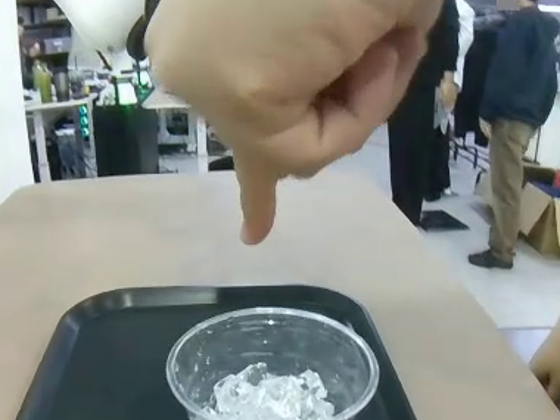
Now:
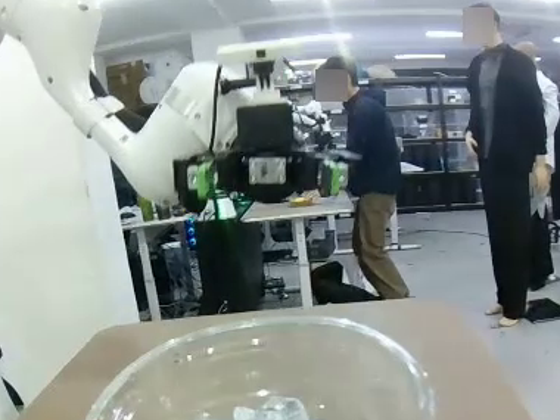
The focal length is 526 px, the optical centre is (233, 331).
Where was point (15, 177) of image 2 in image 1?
out of view
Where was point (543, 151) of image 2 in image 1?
[452, 68]
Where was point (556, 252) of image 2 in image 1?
[454, 169]
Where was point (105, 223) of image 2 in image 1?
[12, 100]
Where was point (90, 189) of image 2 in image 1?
[1, 64]
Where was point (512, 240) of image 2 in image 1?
[412, 150]
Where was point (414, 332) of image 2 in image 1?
[334, 197]
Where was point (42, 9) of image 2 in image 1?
out of view
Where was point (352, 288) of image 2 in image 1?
hidden
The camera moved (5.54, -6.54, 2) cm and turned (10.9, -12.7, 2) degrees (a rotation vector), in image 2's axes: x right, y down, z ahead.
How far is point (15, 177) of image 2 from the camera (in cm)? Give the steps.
Match in image 1: out of view, so can't triangulate
Depth ≈ 165.0 cm
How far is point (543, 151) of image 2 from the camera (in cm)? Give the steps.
Match in image 1: (452, 68)
Lens distortion: too large to triangulate
Depth ≈ 243.6 cm
